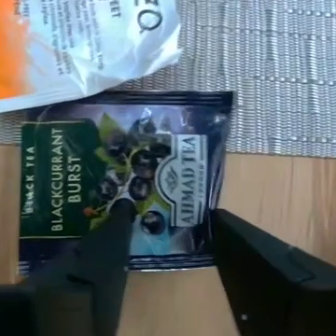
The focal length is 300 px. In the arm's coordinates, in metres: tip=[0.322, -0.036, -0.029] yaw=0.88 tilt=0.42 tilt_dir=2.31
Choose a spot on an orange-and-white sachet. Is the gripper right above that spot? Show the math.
Orange-and-white sachet: pixel (62, 47)
Going straight down, the gripper lands at: (175, 220)
Error right in the image ≈ -0.038 m
Error up in the image ≈ 0.055 m
Image right, in the arm's axes = (cos(yaw), sin(yaw)) = (cos(0.88), sin(0.88)) = (0.637, 0.771)
Image up, in the arm's axes = (-sin(yaw), cos(yaw)) = (-0.771, 0.637)
Move = error right × image right + error up × image up = -0.038 × (0.637, 0.771) + 0.055 × (-0.771, 0.637) = (-0.067, 0.006) m
New position = tip + move = (0.322, -0.036) + (-0.067, 0.006) = (0.255, -0.030) m
Distance to move = √((-0.067)² + 0.006²) = 0.067 m
Lined up (within 0.02 m)? 0.067 ≥ 0.02, so no
